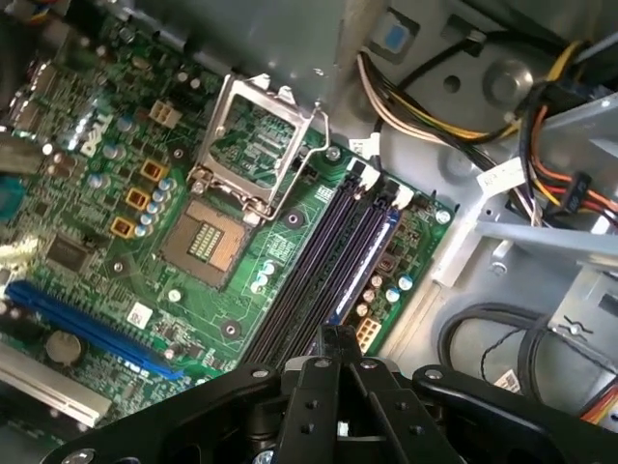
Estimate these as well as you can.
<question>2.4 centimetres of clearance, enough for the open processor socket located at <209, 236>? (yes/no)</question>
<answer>no</answer>
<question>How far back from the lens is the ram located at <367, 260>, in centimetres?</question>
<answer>Depth: 19.7 centimetres.</answer>
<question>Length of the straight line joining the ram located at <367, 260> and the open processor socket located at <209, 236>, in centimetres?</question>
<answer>Just about 9.1 centimetres.</answer>
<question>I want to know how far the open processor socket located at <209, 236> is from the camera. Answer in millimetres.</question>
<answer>It's 219 millimetres away.</answer>
